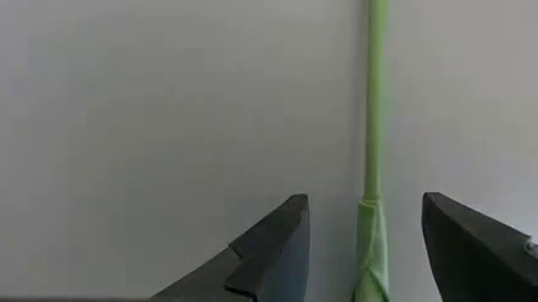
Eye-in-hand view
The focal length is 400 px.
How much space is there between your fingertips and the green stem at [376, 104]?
33 mm.
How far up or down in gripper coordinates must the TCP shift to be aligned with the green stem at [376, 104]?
Up: 26 mm.
